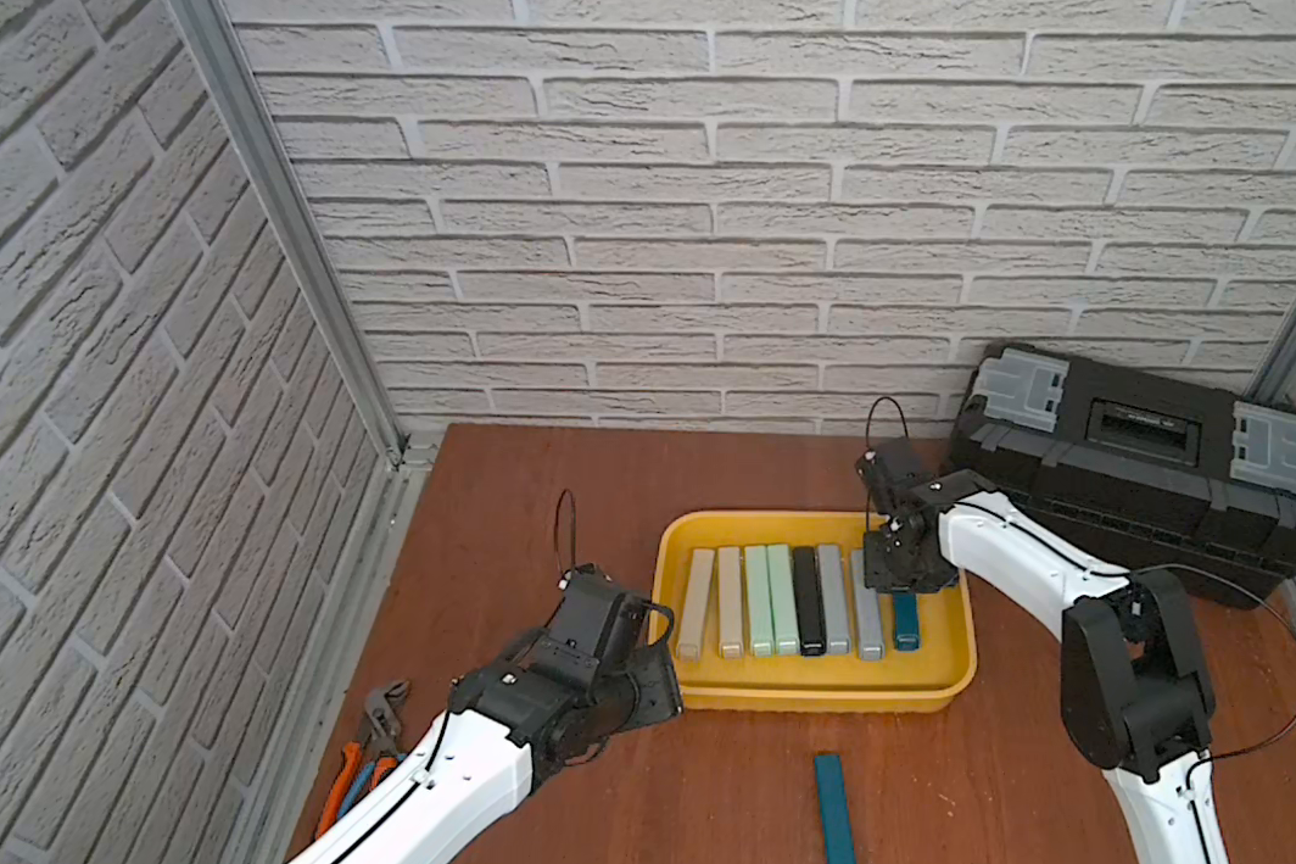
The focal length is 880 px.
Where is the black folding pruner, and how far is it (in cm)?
(804, 566), 106.2 cm
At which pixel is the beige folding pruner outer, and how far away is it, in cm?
(699, 570), 105.7 cm
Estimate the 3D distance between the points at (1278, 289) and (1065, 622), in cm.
72.1
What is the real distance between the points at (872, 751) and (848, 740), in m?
0.03
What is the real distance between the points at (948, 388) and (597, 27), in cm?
61.0
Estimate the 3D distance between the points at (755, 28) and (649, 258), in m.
0.29
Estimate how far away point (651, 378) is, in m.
1.19
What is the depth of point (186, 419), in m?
0.83
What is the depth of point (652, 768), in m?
0.93
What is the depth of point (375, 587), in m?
1.09
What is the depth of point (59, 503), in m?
0.68
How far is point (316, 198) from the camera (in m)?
0.99
